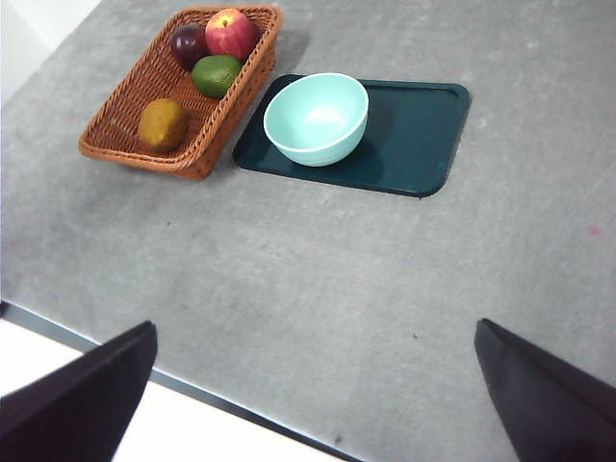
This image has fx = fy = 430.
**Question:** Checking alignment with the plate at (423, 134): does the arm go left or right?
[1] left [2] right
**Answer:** [2]

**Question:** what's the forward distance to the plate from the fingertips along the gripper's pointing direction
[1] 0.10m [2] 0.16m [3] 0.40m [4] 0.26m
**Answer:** [3]

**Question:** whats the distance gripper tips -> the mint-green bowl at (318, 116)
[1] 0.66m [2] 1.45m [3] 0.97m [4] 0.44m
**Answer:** [4]

